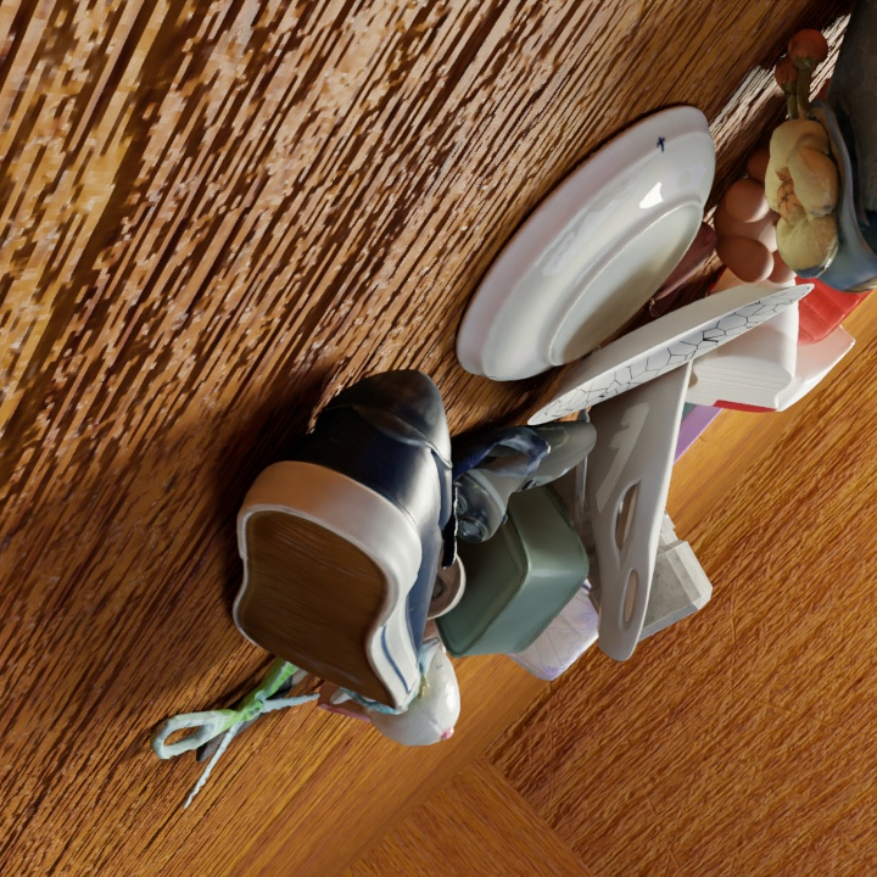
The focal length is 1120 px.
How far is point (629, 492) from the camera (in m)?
0.801
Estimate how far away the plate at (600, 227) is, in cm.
59.0
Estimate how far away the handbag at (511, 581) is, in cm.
83.3
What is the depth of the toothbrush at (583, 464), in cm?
78.5
